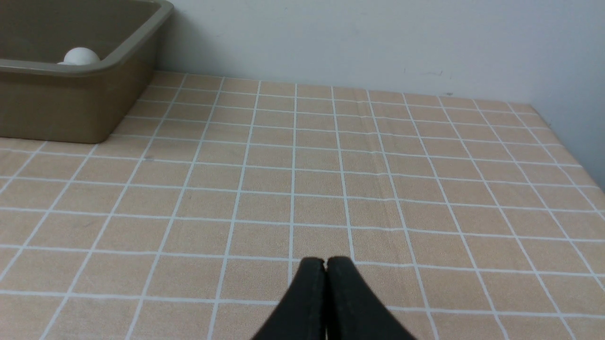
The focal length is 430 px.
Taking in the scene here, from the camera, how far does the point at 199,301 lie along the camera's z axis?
11.17 inches

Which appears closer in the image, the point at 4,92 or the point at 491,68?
the point at 4,92

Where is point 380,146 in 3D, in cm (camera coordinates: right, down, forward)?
(7.5, -3.4, 46.6)

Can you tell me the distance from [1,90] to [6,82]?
1.3 centimetres

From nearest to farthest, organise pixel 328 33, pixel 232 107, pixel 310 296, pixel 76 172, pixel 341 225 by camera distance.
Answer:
pixel 310 296
pixel 341 225
pixel 76 172
pixel 232 107
pixel 328 33

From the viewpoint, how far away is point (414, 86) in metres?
0.583

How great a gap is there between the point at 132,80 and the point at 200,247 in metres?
0.231

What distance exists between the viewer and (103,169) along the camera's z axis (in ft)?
1.274

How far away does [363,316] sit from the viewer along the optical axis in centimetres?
8.3

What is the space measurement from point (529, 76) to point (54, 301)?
0.581 m

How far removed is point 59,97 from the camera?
0.369 metres

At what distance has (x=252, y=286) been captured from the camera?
0.297 m

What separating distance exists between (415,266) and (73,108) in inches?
12.60

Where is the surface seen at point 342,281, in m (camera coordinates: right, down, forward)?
(0.007, 0.024, 0.098)

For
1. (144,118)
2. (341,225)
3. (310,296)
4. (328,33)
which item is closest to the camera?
(310,296)

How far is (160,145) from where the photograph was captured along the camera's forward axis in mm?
427

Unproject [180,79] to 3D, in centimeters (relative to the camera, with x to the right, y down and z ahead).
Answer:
(-16.9, -12.7, 55.5)

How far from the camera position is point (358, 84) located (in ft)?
1.912

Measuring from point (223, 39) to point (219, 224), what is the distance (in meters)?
0.300

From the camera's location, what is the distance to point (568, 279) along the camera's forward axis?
33.0 cm

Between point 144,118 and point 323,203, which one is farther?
point 144,118

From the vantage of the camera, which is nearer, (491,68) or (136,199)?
(136,199)

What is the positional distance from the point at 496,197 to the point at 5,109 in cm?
45.4
